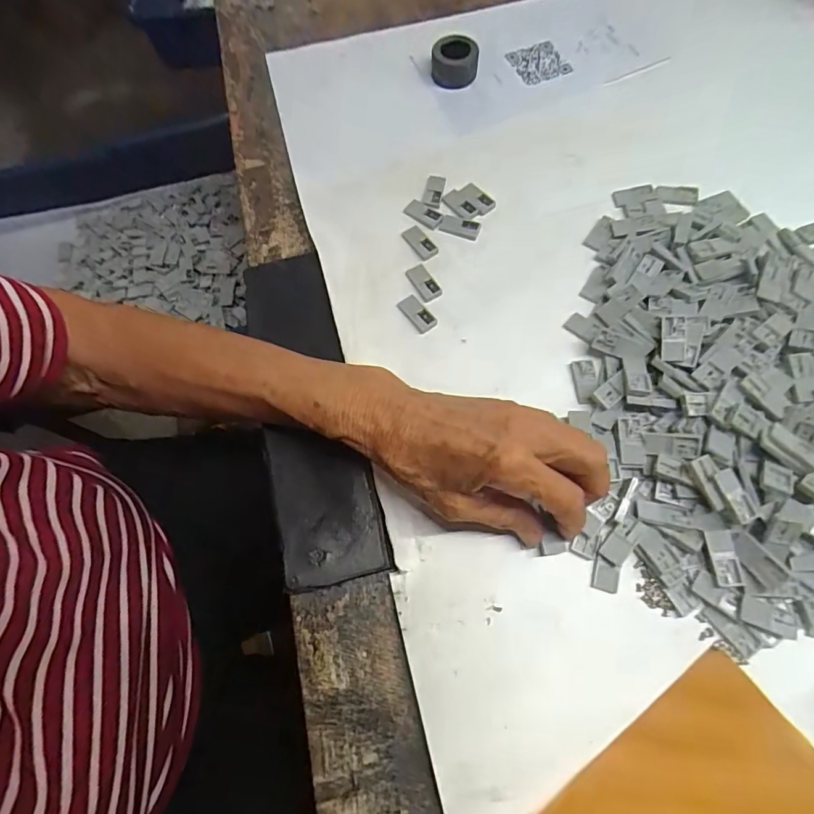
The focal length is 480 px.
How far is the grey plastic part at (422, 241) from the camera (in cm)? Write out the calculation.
Opposite edges: (407, 228), (433, 257)
Actual span ≈ 2.8 cm
Apparent span = √((433 - 407)² + (257 - 228)²) = 39 px
Depth = focal length × actual span / apparent span = 480 × 2.8 / 39 = 34.5 cm
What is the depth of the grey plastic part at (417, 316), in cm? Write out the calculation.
Opposite edges: (404, 298), (431, 329)
Actual span ≈ 2.8 cm
Apparent span = √((431 - 404)² + (329 - 298)²) = 41 px
Depth = focal length × actual span / apparent span = 480 × 2.8 / 41 = 32.8 cm
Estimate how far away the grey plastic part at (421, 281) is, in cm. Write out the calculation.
Opposite edges: (412, 267), (434, 299)
Actual span ≈ 2.7 cm
Apparent span = √((434 - 412)² + (299 - 267)²) = 39 px
Depth = focal length × actual span / apparent span = 480 × 2.7 / 39 = 33.2 cm
